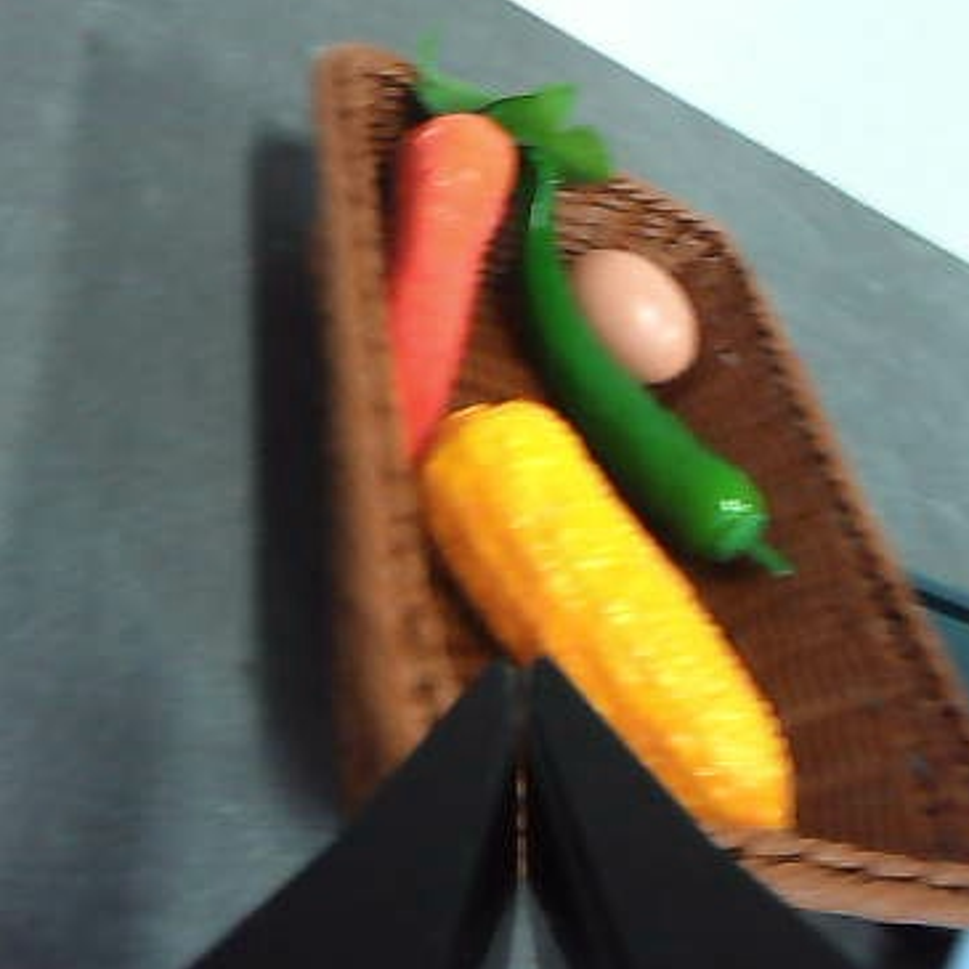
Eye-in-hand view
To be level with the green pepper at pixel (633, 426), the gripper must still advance 27.8 centimetres.
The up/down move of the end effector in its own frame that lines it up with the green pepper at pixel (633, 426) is 8.1 centimetres down.
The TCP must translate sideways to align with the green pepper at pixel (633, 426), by 3.7 centimetres to the right.
